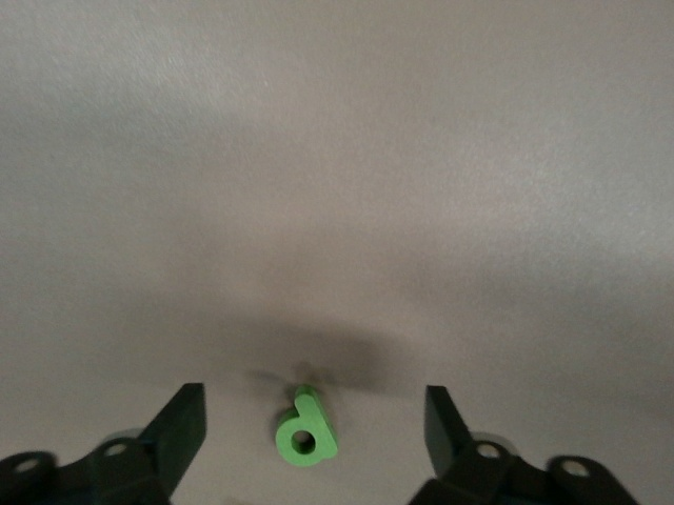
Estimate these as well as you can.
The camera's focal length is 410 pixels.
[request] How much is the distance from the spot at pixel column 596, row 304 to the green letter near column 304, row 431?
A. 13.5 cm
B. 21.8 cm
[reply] A.
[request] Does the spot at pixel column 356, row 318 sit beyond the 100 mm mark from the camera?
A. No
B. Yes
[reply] B.
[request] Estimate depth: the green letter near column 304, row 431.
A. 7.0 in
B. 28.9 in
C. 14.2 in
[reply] A.
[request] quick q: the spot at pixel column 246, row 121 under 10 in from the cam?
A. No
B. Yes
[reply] B.
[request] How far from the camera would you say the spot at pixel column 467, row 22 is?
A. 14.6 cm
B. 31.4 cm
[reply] A.
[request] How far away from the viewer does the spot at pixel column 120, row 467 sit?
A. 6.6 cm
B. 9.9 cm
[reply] B.
